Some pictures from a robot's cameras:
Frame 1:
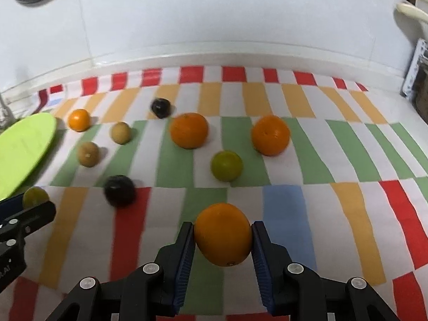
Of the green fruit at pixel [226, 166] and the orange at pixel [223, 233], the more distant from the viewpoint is the green fruit.
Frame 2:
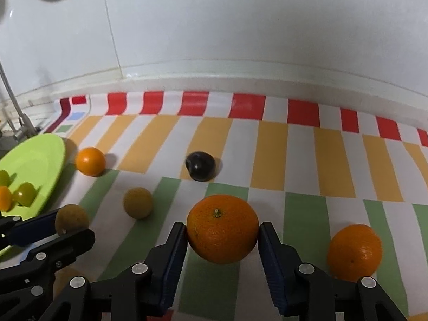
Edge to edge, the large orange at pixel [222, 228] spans 0.04 m.
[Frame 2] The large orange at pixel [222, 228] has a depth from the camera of 0.11 m.
